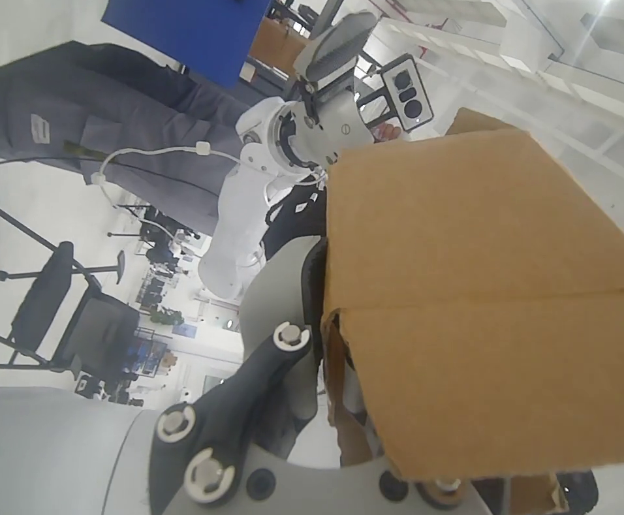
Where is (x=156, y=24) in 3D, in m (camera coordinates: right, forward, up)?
(-0.250, 0.506, 0.373)

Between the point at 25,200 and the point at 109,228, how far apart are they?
216.9cm

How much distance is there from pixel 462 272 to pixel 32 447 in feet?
1.434

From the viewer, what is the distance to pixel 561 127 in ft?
16.483

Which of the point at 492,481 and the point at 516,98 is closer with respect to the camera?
the point at 492,481

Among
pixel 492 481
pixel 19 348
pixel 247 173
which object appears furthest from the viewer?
pixel 19 348

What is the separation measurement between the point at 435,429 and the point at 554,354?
1.43 inches

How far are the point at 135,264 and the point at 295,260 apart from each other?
521.3 cm

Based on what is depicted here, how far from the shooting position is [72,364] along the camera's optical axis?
1352 mm

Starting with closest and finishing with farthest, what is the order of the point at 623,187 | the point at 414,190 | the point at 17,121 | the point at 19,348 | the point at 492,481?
the point at 492,481
the point at 414,190
the point at 17,121
the point at 19,348
the point at 623,187

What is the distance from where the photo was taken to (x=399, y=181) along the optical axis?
121 mm

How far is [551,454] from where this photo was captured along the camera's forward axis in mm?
58

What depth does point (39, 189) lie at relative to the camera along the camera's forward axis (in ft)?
6.207

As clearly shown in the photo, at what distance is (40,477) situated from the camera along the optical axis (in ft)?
0.949

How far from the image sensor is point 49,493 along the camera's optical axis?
0.934ft

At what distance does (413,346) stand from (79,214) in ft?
10.868

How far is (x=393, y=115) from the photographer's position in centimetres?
32.4

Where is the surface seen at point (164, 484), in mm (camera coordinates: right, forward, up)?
(-31, 63, -47)

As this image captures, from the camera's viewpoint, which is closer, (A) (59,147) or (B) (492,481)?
(B) (492,481)

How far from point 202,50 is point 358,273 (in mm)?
617

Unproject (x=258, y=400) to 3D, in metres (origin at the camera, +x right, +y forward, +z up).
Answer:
(-0.013, 0.075, -0.035)

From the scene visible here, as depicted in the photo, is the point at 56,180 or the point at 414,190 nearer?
the point at 414,190

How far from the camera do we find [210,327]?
216.99 inches
